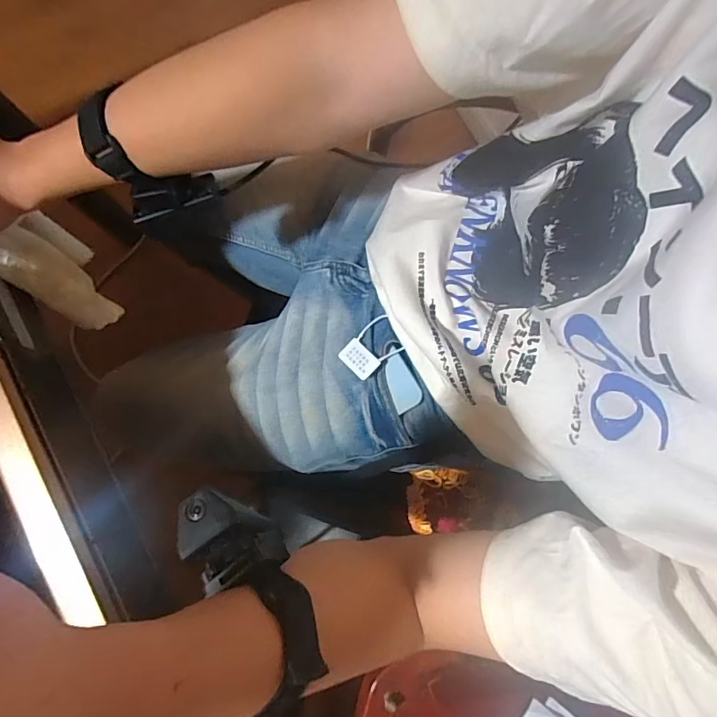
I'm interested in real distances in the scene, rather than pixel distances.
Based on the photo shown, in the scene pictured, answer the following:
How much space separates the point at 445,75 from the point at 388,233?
17.6 centimetres

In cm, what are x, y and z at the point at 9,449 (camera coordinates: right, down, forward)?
(-24.3, 6.3, 31.4)

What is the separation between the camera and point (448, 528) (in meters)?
0.573

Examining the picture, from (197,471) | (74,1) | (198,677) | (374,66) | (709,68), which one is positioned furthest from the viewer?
(74,1)

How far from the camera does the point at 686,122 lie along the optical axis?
21.4 centimetres

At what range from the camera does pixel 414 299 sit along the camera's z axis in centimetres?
39.3

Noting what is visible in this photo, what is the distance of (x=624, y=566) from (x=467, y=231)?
0.283 meters

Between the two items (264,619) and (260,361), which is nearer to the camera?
(264,619)

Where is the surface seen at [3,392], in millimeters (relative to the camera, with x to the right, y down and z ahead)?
(-252, 24, 321)

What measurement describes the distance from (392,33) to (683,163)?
16.5cm

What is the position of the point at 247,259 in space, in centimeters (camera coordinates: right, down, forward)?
(-14.4, -12.9, 58.8)

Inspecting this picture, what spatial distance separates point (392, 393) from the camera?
1.506 feet

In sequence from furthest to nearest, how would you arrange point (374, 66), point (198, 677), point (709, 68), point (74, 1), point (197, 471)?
point (74, 1) → point (197, 471) → point (374, 66) → point (709, 68) → point (198, 677)

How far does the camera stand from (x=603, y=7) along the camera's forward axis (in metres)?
0.211

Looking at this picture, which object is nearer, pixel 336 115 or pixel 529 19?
pixel 529 19

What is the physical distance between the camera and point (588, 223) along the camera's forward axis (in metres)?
0.261

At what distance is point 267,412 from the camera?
18.87 inches

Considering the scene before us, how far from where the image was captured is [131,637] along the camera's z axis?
0.158 metres

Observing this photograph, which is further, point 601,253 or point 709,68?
point 601,253

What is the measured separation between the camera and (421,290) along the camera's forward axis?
40.2 centimetres

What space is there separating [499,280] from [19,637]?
1.169ft

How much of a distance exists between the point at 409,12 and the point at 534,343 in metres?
0.234

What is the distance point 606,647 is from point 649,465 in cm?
9.7
